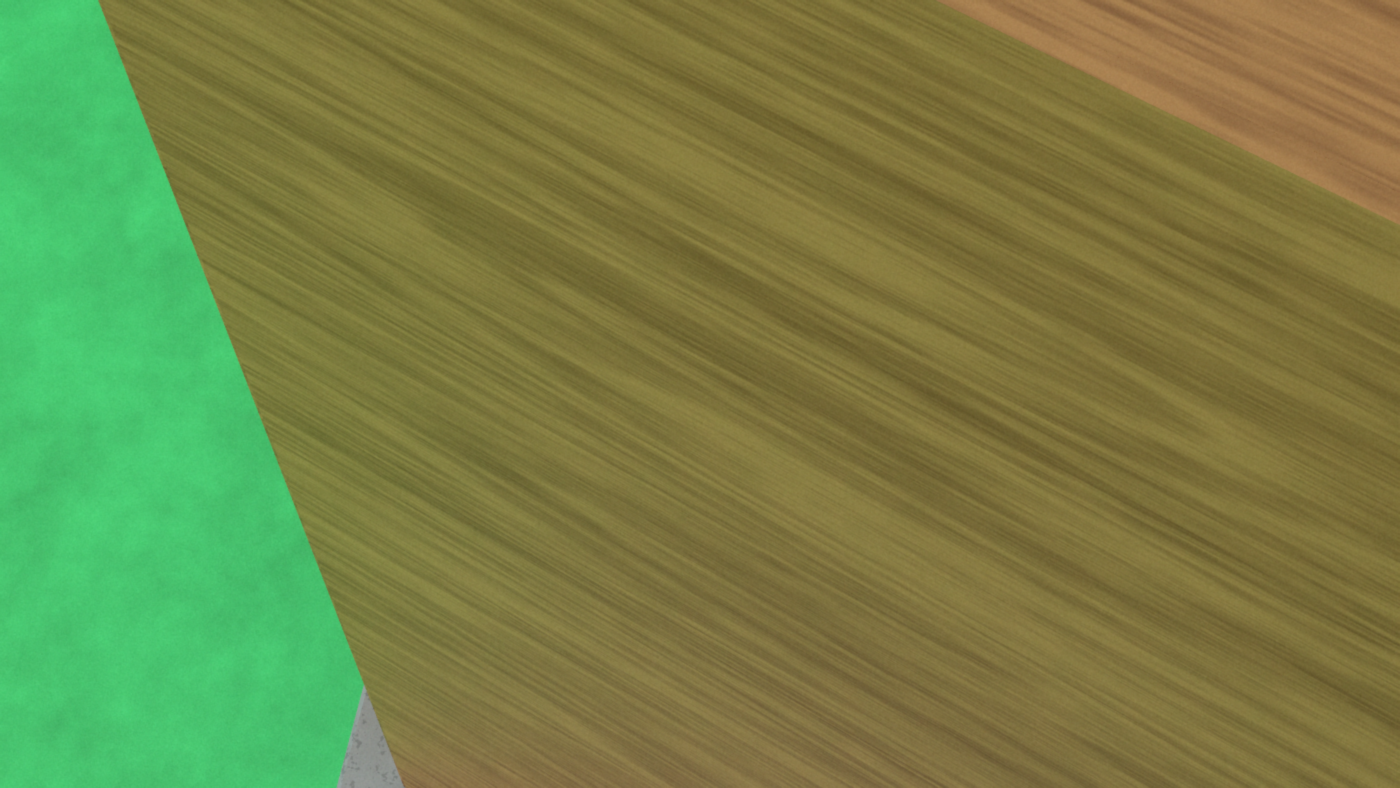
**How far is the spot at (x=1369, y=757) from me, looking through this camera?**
Roughly 36.9 cm.

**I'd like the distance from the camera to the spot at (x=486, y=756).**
Roughly 71.9 cm.

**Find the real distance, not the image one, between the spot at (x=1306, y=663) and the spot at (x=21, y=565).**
Roughly 136.4 cm.

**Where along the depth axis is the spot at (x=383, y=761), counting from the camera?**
Roughly 85.5 cm.

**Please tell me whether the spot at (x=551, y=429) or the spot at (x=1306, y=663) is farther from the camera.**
The spot at (x=551, y=429).

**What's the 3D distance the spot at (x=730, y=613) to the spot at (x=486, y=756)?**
Roughly 25.6 cm.

